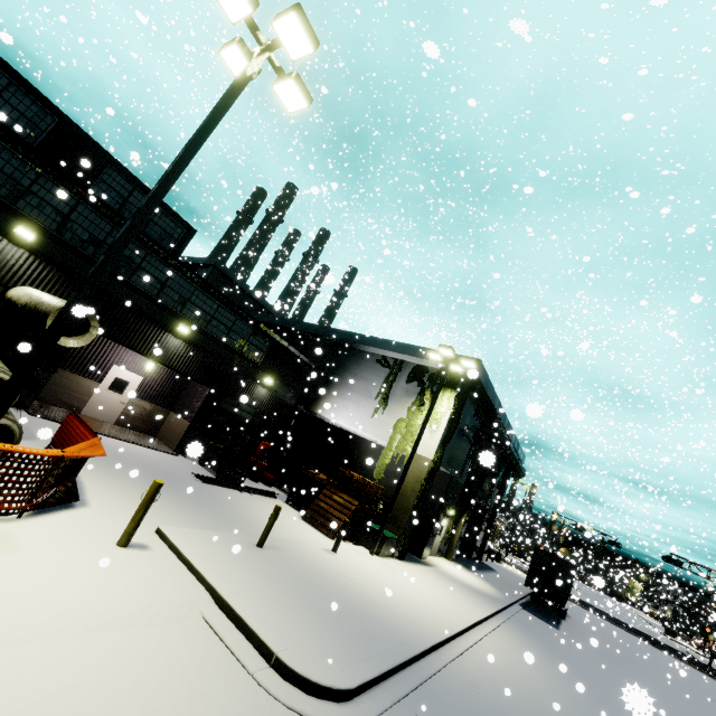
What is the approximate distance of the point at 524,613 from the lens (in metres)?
20.4

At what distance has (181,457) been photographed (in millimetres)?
17375

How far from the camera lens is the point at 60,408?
15.0m

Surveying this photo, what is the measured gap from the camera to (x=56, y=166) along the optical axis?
1191cm

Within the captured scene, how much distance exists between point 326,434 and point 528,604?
17902mm

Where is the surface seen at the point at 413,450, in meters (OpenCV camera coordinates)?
(2.58, 4.30, 16.67)

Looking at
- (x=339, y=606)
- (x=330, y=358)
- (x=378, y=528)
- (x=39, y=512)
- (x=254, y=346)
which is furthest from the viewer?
(x=330, y=358)

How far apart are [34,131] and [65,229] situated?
15.4 ft

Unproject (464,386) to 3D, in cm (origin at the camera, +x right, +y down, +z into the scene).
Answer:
(577, 154, 1934)

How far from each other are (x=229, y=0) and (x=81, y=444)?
9.12 meters

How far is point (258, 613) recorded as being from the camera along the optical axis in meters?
6.70

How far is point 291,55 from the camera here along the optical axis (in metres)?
7.03

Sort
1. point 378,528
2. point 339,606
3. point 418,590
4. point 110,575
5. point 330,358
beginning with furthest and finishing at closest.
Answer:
1. point 330,358
2. point 378,528
3. point 418,590
4. point 339,606
5. point 110,575

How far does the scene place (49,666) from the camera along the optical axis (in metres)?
4.08

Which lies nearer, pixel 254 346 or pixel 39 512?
pixel 39 512

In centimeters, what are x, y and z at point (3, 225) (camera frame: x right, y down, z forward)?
(-1122, -420, 1134)

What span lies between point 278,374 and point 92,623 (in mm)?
16859

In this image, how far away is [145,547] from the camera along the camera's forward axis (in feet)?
24.3

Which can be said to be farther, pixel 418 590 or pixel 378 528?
pixel 378 528

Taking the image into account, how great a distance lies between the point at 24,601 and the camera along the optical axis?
463 centimetres

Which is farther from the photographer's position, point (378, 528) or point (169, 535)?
point (378, 528)

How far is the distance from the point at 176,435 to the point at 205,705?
1501 cm

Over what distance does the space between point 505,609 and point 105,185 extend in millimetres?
27898
